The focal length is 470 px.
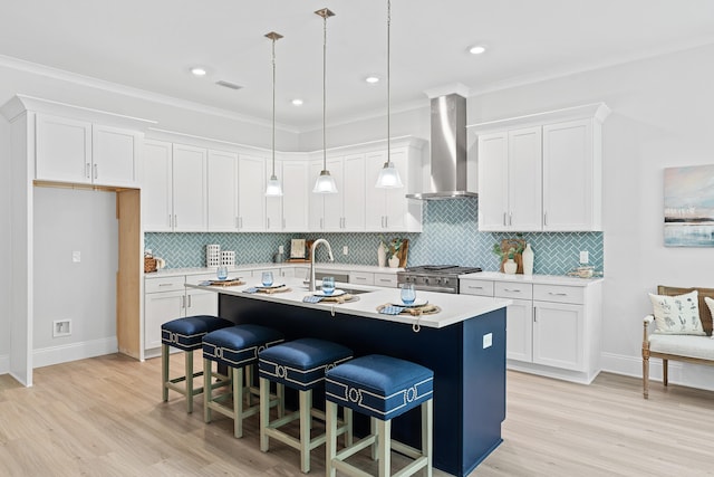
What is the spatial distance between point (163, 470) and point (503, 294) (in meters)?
3.31

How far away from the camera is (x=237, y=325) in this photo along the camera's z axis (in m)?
3.68

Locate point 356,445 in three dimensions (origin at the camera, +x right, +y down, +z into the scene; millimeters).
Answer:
(-3, 1155, 2615)

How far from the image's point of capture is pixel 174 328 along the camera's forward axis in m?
3.63

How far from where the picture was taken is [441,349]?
2709 millimetres

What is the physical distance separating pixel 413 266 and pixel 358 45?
111 inches

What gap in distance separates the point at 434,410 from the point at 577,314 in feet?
6.99

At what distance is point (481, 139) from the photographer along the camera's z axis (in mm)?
5039

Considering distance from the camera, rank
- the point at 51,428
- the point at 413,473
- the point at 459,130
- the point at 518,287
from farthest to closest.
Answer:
the point at 459,130, the point at 518,287, the point at 51,428, the point at 413,473

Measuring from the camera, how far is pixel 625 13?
140 inches

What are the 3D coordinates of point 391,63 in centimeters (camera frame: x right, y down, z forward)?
(33, -169, 450)

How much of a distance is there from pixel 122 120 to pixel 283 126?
2.77 m

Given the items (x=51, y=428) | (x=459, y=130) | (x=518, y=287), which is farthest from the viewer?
(x=459, y=130)

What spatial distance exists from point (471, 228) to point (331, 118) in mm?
2696

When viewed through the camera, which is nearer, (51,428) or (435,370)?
(435,370)

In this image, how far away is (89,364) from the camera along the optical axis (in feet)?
15.8

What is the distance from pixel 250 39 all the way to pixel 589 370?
4196 millimetres

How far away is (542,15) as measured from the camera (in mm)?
3566

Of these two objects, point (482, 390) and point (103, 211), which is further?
point (103, 211)

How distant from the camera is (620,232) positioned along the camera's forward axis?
177 inches

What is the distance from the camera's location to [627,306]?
4473 millimetres

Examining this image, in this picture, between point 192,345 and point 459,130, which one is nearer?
point 192,345

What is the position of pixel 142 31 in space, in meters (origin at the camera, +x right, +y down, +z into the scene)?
(-1.77, -1.70, 3.85)
